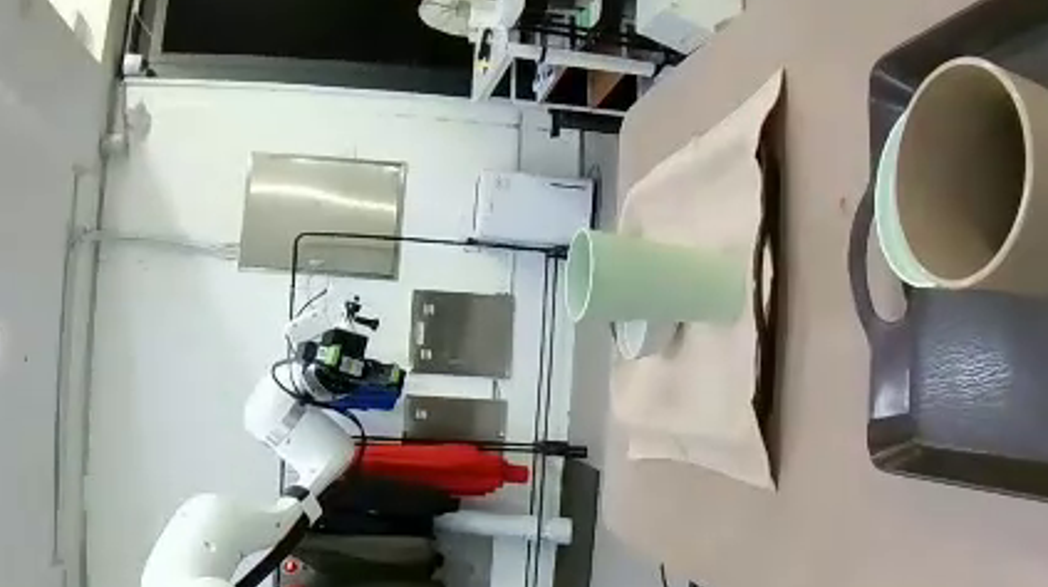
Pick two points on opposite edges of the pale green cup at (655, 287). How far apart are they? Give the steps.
Real span ≈ 7.1 cm
Edges: (655, 320), (657, 243)
Span in pixels = √((657 - 655)² + (320 - 243)²) = 77 px
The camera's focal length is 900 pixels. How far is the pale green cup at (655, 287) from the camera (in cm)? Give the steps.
Depth = focal length · real span / span in pixels = 900 · 7.1 / 77 = 83.0 cm
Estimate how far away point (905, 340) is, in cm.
54.5
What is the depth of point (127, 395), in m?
4.17
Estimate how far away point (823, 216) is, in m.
0.67
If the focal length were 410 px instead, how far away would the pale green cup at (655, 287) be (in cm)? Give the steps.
Depth = focal length · real span / span in pixels = 410 · 7.1 / 77 = 37.8 cm
